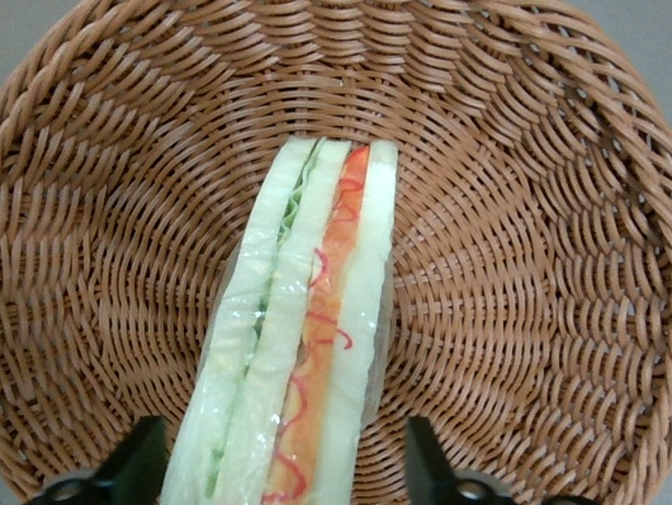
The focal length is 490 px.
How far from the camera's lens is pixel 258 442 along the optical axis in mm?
128

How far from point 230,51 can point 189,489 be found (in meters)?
0.164

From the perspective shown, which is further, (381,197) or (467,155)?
(467,155)

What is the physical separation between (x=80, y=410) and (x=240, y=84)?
16.8 centimetres

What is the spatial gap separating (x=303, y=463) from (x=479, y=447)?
0.136 metres

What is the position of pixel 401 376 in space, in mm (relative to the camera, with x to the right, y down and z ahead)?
(31, 59, 232)

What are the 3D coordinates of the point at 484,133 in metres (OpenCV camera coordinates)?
(0.064, -0.051, 0.215)

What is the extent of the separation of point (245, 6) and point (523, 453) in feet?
0.734

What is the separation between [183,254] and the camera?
0.740ft

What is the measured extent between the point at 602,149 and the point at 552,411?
116 millimetres

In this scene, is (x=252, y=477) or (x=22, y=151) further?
(x=22, y=151)

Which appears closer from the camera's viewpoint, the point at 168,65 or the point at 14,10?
the point at 168,65

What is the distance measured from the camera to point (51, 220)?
0.696ft

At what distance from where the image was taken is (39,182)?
0.659ft

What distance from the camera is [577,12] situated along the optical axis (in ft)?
0.543

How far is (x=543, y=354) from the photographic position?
22.9 cm

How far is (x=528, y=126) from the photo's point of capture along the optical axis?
200mm

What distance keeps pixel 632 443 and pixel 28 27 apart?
317 millimetres

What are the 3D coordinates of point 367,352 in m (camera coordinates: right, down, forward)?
(0.009, 0.031, 0.150)

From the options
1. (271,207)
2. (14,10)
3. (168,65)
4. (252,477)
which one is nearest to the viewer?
(252,477)

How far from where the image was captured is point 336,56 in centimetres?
20.9

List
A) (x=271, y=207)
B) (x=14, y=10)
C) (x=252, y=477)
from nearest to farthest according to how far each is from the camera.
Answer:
1. (x=252, y=477)
2. (x=271, y=207)
3. (x=14, y=10)

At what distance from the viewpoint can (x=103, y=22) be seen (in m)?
0.174
